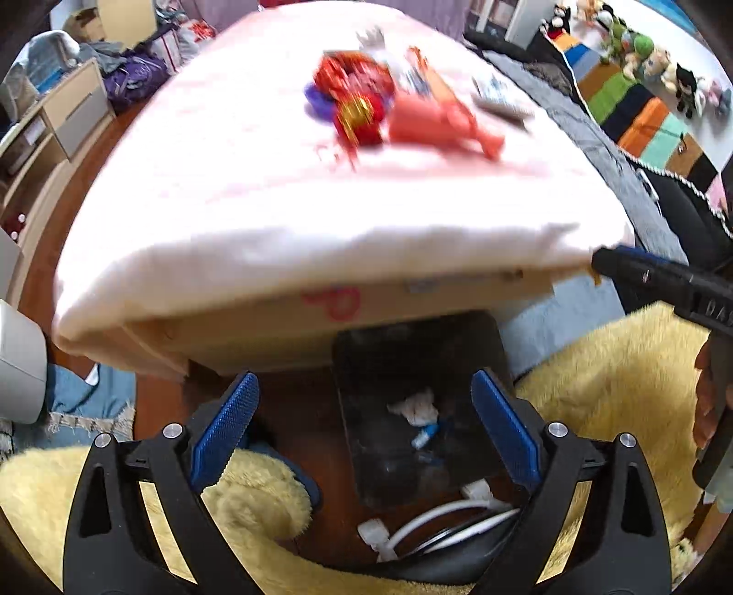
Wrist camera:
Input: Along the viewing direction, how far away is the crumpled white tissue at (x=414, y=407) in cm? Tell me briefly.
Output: Close to 46.4cm.
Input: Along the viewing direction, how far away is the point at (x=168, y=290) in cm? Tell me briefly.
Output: Close to 13.2cm.
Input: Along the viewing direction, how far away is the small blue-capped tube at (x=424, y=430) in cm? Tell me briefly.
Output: Close to 44.8cm.
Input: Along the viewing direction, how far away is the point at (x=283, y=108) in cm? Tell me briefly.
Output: Close to 19.8cm.
